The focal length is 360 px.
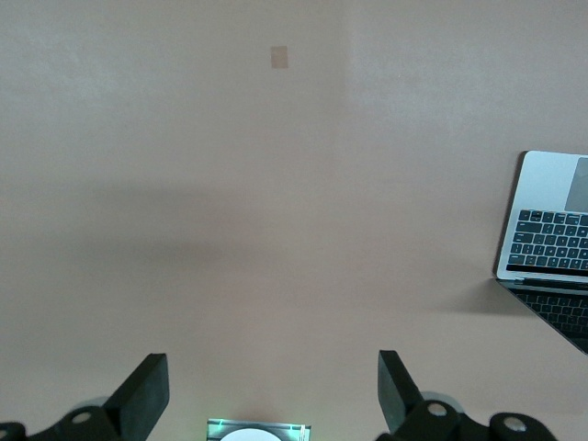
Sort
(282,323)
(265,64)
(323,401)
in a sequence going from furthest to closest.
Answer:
(323,401) → (282,323) → (265,64)

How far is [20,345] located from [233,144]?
528mm

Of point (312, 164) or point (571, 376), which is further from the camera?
point (571, 376)

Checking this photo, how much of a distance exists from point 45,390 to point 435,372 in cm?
71.5

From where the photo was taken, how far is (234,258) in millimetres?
584

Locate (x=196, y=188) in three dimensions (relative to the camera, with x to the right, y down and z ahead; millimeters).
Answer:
(-157, -56, 555)

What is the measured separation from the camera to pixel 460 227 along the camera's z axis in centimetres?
57.0

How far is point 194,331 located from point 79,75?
0.438m

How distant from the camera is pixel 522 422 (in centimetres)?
9.3

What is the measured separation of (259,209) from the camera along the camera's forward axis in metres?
0.563

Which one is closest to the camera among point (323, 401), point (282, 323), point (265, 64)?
point (265, 64)

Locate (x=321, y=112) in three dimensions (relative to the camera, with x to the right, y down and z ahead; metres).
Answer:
(0.036, -0.165, 0.525)

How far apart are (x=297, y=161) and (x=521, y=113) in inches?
13.41

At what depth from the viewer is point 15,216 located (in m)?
0.568

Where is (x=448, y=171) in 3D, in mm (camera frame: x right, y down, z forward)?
(234, -82, 547)

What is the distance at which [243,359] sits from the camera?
0.633m

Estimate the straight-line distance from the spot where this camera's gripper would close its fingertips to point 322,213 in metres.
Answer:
0.411

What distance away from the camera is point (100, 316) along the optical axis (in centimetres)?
61.2

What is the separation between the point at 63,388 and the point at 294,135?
2.036ft

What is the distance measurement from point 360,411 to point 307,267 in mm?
303

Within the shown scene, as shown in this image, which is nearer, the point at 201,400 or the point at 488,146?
the point at 488,146

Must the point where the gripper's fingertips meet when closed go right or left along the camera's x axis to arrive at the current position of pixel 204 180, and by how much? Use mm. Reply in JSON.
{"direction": "left", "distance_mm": 133}

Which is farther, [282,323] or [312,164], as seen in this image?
[282,323]

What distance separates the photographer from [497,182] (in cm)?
55.1

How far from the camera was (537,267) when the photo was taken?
1.910 feet

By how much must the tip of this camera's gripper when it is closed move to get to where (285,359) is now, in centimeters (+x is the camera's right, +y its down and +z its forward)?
(-1.0, 17.8, 46.8)

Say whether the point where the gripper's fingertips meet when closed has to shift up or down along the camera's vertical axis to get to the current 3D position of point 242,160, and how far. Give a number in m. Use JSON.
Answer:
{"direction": "up", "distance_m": 0.160}
